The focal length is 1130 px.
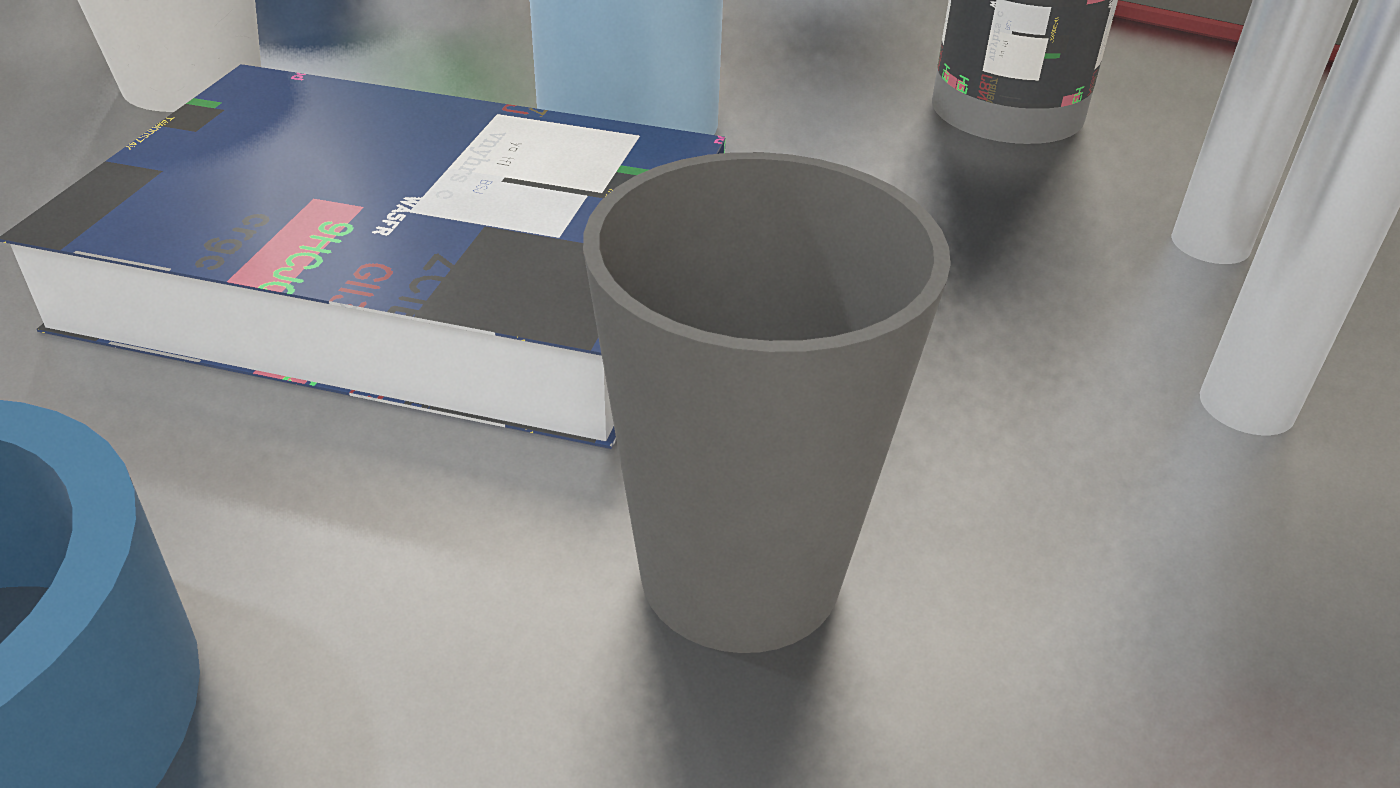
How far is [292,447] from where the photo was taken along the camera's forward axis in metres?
0.302

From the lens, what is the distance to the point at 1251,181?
36.4 cm

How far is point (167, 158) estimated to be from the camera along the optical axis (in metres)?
0.354

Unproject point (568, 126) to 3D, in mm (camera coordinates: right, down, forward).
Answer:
(-44, -89, 378)

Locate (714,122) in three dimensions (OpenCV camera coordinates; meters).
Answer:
(0.006, -0.106, 0.442)

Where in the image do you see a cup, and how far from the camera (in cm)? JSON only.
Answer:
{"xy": [753, 417], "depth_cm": 19.9}

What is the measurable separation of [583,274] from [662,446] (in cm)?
10.9

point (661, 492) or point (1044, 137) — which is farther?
point (1044, 137)

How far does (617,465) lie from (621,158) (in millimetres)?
112

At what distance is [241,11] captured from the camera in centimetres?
44.1

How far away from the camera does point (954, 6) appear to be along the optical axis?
43.8 cm

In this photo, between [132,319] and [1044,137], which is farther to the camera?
[1044,137]

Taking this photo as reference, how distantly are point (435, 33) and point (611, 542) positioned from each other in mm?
323

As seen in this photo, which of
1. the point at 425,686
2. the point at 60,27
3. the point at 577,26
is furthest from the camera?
the point at 60,27

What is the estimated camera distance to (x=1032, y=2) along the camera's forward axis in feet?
1.353

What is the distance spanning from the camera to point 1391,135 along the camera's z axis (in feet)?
0.848

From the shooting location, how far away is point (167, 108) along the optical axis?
0.446 m

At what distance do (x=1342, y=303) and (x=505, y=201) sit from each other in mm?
230
